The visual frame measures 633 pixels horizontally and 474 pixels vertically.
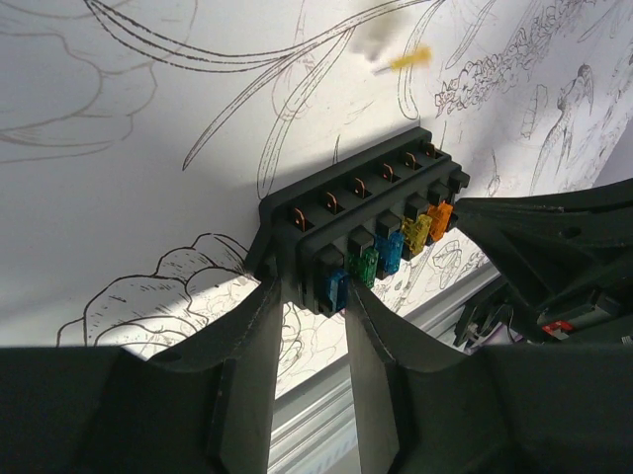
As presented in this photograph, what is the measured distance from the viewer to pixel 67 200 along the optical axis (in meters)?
0.096

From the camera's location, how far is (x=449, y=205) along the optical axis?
173 millimetres

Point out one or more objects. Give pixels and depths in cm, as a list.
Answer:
- fuse box (367,221): 14.6 cm

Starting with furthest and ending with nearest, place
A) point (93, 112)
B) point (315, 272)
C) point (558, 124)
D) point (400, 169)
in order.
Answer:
point (558, 124)
point (400, 169)
point (315, 272)
point (93, 112)

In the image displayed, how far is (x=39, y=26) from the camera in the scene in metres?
0.077

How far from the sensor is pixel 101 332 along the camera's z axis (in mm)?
122

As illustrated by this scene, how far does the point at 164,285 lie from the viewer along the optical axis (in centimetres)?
13.0

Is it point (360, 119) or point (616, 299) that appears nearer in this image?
point (360, 119)

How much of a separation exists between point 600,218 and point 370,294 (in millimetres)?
137

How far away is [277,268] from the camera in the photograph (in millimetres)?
155

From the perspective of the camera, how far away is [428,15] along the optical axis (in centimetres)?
15.2

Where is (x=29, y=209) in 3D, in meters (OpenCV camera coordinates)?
(-0.069, -0.007, 0.092)

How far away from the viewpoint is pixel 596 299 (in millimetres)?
187

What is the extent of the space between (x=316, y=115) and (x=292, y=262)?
0.054 meters

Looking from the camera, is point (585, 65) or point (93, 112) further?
point (585, 65)

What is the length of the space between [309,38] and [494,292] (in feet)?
1.237

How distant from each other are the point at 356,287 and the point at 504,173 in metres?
0.226

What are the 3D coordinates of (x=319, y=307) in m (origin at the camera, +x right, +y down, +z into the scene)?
(0.001, 0.027, 0.153)
